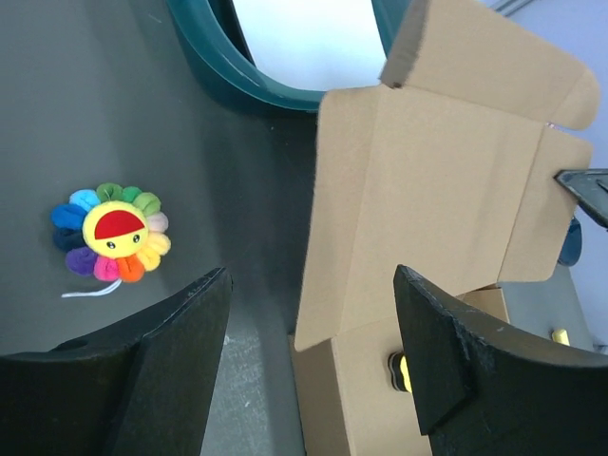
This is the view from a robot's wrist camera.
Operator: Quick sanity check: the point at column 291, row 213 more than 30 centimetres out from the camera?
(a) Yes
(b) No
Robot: (a)
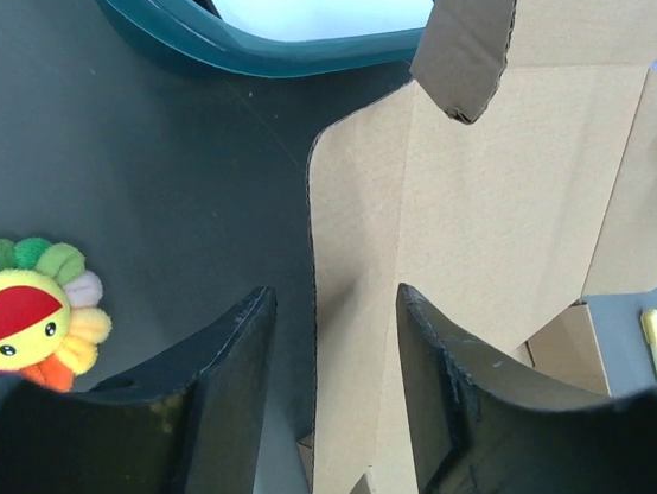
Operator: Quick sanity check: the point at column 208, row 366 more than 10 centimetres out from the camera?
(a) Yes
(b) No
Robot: (b)
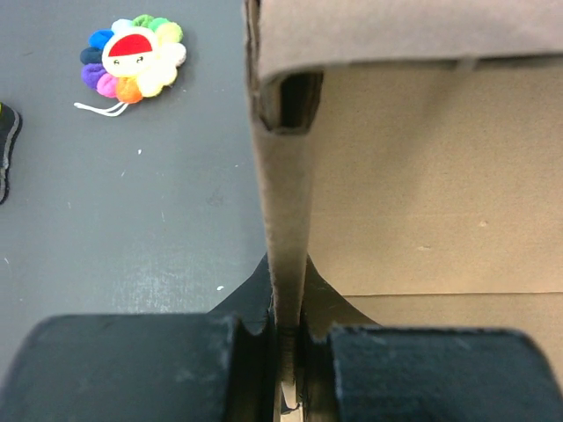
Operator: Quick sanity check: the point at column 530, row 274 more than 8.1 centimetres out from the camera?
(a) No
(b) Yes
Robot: (b)
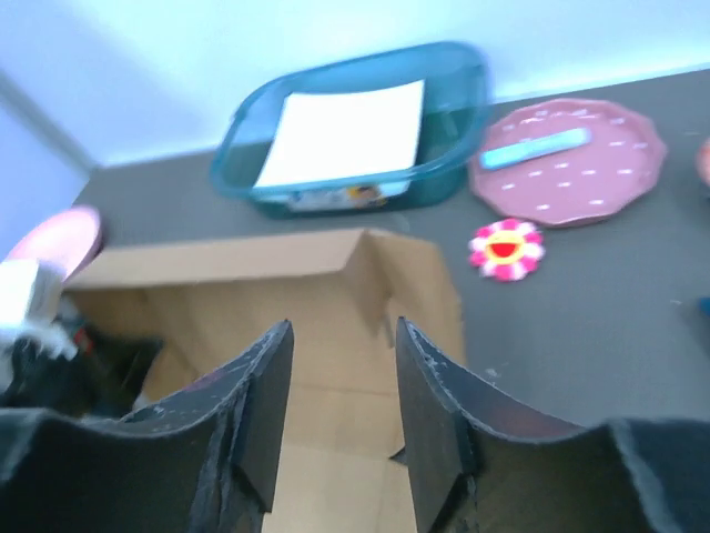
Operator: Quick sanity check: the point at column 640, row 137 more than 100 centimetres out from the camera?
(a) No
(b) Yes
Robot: (a)
